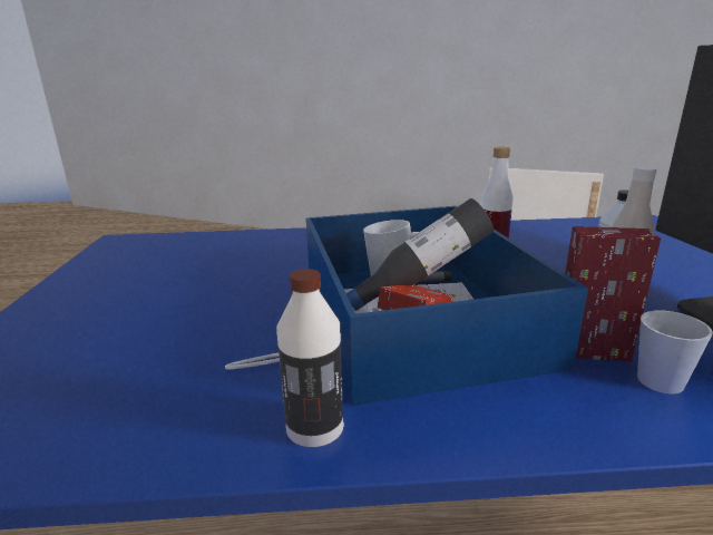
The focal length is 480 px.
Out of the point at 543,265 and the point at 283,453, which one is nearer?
the point at 283,453

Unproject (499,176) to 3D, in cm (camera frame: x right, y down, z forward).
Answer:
(27.3, -17.3, 91.2)

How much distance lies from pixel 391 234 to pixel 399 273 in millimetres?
120

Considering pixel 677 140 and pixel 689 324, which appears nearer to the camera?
pixel 689 324

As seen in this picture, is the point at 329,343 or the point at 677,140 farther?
the point at 677,140

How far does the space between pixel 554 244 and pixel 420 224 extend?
0.350 meters

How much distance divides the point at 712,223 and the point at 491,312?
50.3 centimetres

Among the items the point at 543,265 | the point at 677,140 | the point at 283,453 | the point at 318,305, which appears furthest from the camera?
the point at 677,140

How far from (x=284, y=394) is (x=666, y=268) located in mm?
826

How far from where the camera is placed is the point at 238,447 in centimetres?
51.6

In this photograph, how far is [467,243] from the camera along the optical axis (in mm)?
681

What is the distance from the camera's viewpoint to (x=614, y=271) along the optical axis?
0.605 m

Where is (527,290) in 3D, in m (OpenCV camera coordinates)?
(0.254, 0.034, 0.710)

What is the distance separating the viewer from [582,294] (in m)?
0.591

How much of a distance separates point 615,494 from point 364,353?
1.366m

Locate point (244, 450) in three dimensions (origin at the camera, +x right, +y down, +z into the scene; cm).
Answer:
(-12.0, 19.6, 51.2)

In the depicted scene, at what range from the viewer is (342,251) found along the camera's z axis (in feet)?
3.032

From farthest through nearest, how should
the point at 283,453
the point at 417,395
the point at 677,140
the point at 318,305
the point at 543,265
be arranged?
1. the point at 677,140
2. the point at 543,265
3. the point at 417,395
4. the point at 283,453
5. the point at 318,305

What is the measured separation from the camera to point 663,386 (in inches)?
22.96

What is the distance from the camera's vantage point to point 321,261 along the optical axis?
72.9 centimetres

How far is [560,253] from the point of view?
40.41 inches

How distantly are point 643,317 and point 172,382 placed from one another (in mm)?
607

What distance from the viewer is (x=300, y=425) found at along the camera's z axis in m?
0.506
